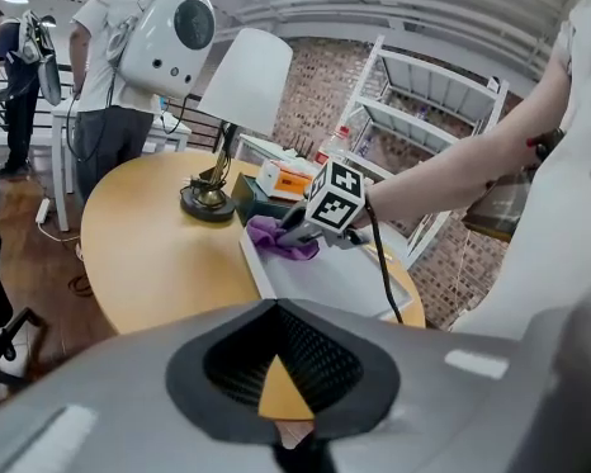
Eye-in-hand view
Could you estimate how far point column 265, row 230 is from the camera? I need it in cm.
37.3 cm.
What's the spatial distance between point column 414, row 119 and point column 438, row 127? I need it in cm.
68.6 cm.
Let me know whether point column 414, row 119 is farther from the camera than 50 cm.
Yes.
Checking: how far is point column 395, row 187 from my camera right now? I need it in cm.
27.0 cm.
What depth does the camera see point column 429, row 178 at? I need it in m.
0.235 m.
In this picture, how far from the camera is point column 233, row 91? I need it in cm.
24.9 cm.
